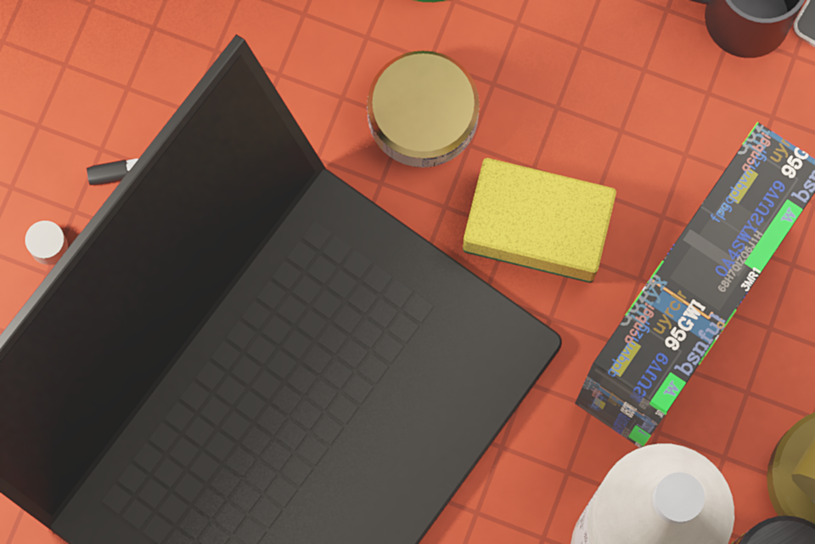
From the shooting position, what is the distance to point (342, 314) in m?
1.723

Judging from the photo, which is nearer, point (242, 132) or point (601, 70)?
point (242, 132)

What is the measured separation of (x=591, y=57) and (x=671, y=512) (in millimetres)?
499

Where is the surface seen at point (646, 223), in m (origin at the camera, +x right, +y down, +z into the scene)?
(0.182, -0.037, 1.753)

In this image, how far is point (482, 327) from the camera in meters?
1.722

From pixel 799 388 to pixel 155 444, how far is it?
0.483m

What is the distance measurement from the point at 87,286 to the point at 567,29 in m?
0.456

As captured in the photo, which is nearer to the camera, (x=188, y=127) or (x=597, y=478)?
(x=188, y=127)

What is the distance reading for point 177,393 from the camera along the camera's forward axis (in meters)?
1.711

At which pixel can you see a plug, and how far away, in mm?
(109, 172), 1749 mm

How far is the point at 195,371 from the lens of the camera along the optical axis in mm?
1714

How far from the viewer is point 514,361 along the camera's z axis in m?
1.717

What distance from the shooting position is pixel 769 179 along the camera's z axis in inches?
62.44

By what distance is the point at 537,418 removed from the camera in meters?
1.719

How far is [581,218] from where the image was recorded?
171.2 centimetres

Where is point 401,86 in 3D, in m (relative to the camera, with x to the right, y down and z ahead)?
(-0.005, -0.140, 1.740)

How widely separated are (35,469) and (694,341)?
1.550 ft

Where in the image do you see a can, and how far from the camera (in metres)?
[423,109], 1.736 metres
